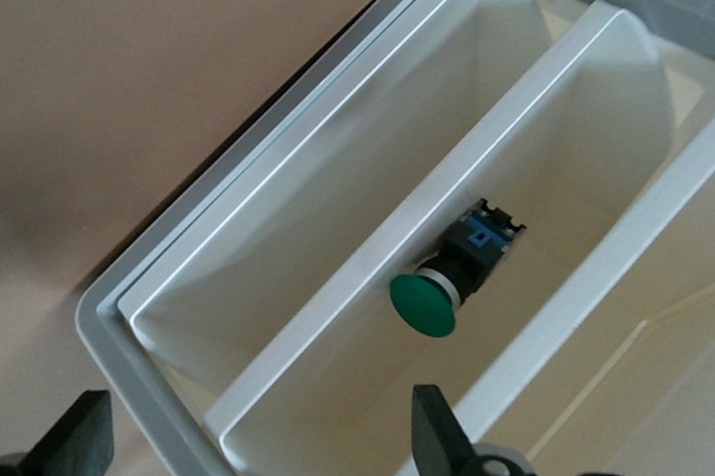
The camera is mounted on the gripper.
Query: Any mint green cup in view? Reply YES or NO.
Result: NO
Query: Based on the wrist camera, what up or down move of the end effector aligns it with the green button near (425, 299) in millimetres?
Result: up 10
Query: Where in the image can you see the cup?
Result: no cup in view
